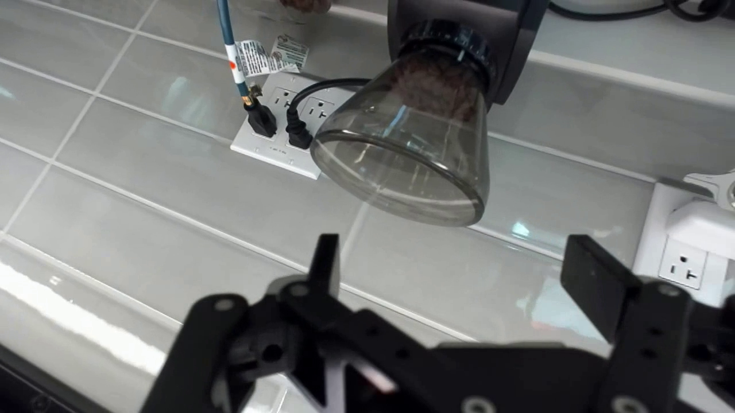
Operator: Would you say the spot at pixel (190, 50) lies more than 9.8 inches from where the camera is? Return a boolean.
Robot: True
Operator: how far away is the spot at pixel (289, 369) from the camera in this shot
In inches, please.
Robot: 5
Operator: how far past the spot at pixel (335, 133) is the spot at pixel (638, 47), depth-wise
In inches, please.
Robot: 7
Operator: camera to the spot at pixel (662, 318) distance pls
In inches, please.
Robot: 4
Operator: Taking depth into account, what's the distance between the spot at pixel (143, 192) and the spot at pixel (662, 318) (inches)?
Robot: 20
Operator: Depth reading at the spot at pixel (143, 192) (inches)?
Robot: 19
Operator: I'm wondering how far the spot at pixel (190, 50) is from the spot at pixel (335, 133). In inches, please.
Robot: 15
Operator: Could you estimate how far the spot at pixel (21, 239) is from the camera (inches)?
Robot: 20
